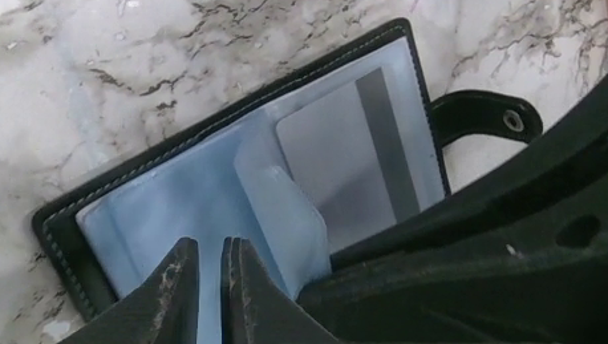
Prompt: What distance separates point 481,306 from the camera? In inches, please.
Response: 5.8 in.

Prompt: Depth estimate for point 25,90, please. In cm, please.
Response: Around 15.3 cm.

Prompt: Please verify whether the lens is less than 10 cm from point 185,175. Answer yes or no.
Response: No.

